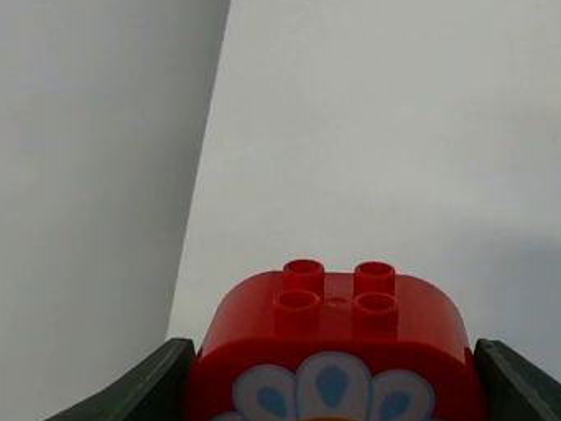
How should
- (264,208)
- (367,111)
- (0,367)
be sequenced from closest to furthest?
(367,111), (264,208), (0,367)

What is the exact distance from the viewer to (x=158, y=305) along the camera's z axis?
0.65 m

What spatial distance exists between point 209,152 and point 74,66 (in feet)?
0.46

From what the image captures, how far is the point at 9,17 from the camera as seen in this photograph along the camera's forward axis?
51.4 cm

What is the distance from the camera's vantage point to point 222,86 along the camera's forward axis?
0.50 meters

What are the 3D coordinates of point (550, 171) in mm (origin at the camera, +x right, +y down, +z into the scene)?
(127, -18, 295)

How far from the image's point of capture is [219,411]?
0.13 meters

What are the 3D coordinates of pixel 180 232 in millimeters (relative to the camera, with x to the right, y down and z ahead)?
(-96, 22, 643)

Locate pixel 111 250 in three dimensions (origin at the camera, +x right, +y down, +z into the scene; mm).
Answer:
(-153, 38, 608)

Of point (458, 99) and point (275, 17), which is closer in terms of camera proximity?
point (458, 99)

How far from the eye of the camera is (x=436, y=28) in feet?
1.17

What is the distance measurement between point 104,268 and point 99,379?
0.11 metres

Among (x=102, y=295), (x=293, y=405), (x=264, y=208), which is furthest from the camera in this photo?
(x=102, y=295)

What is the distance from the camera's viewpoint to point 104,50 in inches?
22.22

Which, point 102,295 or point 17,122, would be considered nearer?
point 17,122

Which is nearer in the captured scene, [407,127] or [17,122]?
[407,127]

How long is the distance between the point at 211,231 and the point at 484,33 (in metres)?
0.25

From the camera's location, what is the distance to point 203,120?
2.065ft

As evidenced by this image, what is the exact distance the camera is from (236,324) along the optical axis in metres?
0.13

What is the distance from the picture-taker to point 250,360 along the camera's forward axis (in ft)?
0.41

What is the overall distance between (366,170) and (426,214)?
2.09 inches

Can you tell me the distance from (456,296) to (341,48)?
6.92 inches

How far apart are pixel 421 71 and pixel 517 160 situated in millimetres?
82
